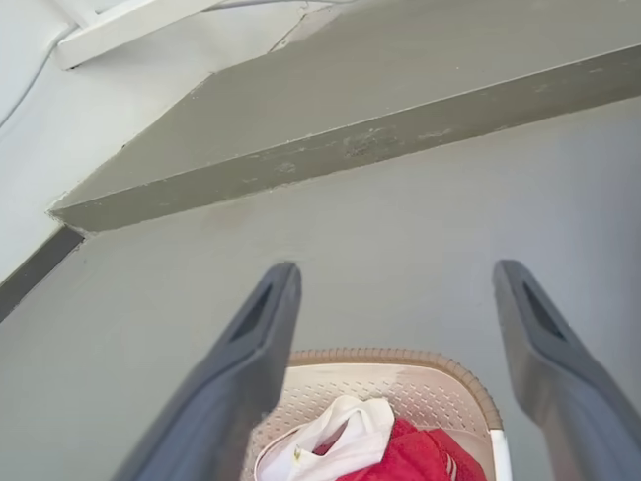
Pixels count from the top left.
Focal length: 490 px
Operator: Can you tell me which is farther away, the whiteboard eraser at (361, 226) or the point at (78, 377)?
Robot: not in view
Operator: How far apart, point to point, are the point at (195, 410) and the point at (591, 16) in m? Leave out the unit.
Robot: 0.617
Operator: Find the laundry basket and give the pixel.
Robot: (388, 357)
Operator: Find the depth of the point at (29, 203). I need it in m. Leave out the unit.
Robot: 0.833
